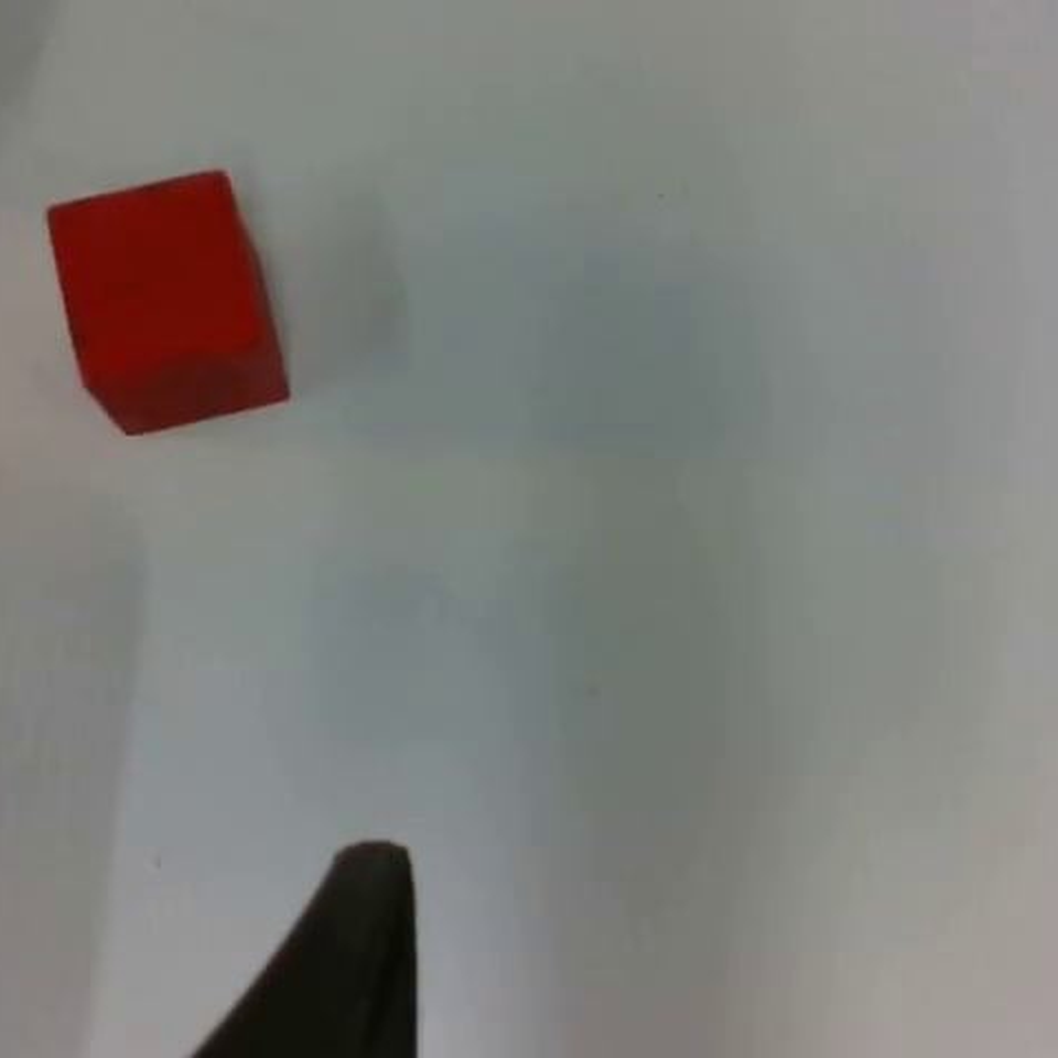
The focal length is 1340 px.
Please work out how wide the red cube is. Measure in inches. -> 2.0 inches
What's the distance from my viewpoint to the red cube? Measure in inches. -> 13.6 inches
